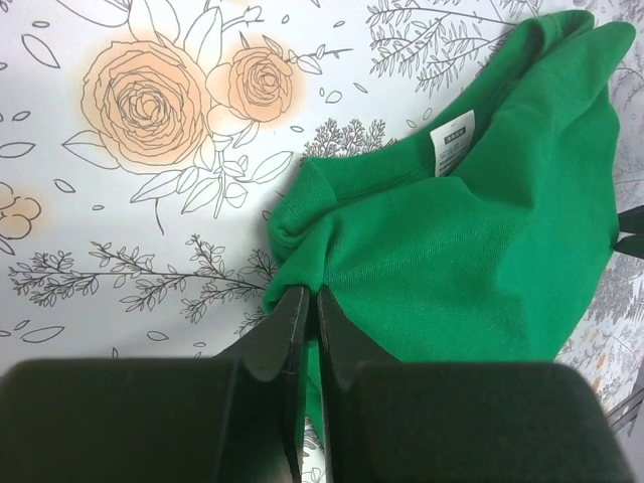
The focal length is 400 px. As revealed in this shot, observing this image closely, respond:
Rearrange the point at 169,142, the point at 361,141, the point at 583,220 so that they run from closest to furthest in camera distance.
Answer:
the point at 169,142 < the point at 361,141 < the point at 583,220

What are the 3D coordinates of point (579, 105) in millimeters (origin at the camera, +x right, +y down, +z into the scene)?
(140, -74, 205)

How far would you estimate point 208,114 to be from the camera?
13.7 cm

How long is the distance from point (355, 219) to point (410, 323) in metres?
0.059

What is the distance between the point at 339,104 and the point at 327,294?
83mm

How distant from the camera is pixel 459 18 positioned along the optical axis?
19.4cm

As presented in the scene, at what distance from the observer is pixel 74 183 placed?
11.9 cm

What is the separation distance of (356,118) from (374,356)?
0.121 m

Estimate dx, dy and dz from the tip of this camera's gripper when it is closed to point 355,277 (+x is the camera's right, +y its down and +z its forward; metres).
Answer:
(0.019, -0.005, 0.015)

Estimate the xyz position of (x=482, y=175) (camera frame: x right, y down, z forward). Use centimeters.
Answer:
(8.1, -3.3, 18.8)

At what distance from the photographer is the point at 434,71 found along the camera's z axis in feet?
0.634

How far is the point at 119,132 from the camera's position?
12.3 centimetres

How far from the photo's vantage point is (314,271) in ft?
0.484

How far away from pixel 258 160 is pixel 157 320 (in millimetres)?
71

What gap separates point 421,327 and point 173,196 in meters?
0.126

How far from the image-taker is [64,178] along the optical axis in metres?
0.117

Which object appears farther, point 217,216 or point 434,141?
point 434,141

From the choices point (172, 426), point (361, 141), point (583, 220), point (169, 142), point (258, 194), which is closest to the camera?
point (172, 426)

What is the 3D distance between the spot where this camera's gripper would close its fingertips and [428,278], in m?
0.064

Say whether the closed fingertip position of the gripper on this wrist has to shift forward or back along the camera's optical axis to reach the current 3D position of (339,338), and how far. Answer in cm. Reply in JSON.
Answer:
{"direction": "back", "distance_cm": 5.7}

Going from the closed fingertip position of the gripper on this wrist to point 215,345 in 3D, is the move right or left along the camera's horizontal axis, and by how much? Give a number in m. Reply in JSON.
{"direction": "left", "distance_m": 0.039}

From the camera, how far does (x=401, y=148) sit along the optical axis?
0.186 m

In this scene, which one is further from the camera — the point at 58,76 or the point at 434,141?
the point at 434,141

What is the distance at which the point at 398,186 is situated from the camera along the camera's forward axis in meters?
0.189

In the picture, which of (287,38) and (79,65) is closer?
(79,65)

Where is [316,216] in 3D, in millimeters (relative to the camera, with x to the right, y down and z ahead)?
(1, -12, 165)

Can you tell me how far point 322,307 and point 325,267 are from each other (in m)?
0.040
